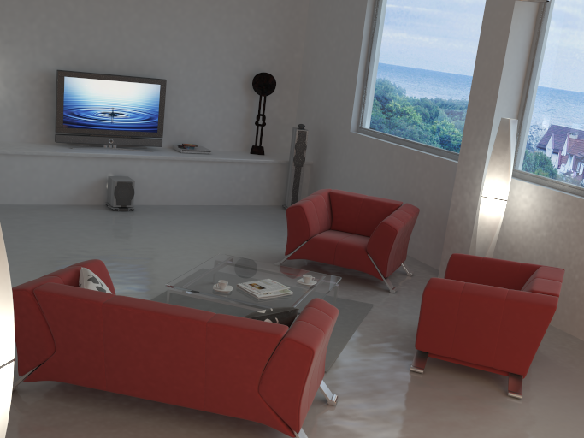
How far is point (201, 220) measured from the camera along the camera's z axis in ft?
30.7

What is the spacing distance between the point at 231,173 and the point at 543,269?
5.26 metres

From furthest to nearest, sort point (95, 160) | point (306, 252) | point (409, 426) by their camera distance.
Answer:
1. point (95, 160)
2. point (306, 252)
3. point (409, 426)

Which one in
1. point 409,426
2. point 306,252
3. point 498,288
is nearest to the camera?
point 409,426

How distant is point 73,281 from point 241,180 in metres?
5.84

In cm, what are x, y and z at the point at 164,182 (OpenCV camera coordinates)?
(-164, -46, 985)

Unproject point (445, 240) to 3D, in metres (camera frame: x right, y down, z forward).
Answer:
(1.61, 0.23, 7.93)

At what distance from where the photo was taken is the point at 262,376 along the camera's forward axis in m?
4.08

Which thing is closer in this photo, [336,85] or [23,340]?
[23,340]

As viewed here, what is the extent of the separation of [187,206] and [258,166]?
1.15 meters

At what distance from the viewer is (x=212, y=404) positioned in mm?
4206

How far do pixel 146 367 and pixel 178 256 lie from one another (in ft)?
11.7

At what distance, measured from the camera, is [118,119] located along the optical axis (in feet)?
31.9

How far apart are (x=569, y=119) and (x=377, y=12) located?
346 centimetres

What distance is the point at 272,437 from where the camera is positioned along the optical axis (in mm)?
4344

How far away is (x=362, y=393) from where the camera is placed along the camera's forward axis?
16.6 ft

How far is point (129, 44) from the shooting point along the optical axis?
9.82m

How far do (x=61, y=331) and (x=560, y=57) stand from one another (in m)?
5.12

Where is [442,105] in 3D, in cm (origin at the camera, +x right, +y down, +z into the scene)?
(167, -125, 848)

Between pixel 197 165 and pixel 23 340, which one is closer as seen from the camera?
pixel 23 340

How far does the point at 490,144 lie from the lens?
24.2 ft

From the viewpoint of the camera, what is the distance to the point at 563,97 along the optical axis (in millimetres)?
6980

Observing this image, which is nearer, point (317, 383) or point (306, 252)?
point (317, 383)
